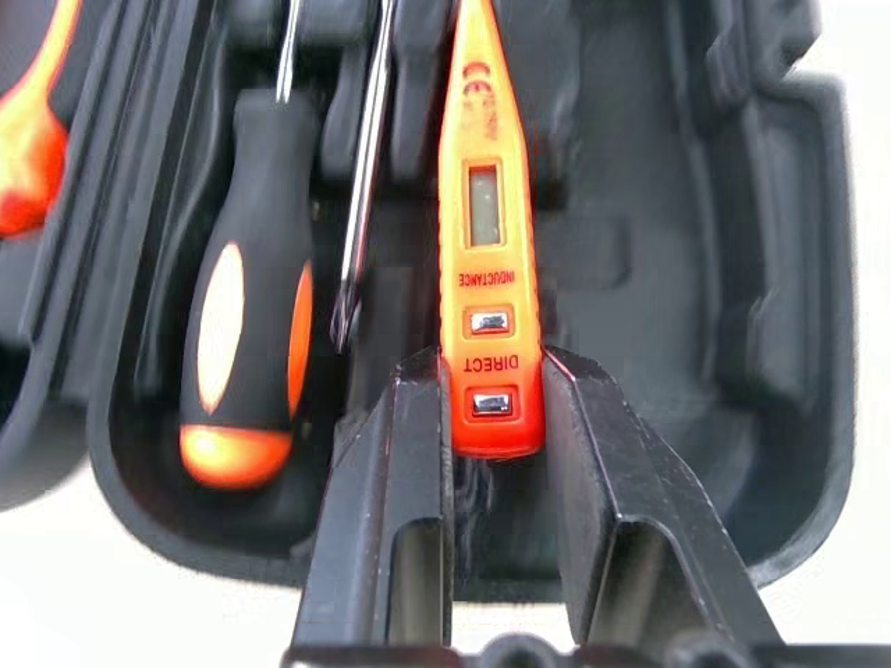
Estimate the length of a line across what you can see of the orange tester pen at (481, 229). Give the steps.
Actual size ≈ 1.7 cm
Endpoints: (441, 231), (531, 227)
Size in the image = √((531 - 441)² + (231 - 227)²) = 90 px
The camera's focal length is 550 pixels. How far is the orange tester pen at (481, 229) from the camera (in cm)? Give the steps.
Depth = focal length × actual size / size in the image = 550 × 1.7 / 90 = 10.4 cm
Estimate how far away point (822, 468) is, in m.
0.098
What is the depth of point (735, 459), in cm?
11.3
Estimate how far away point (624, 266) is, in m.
0.124
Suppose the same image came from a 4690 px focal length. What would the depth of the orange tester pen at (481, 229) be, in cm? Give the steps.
Depth = focal length × actual size / size in the image = 4690 × 1.7 / 90 = 88.6 cm
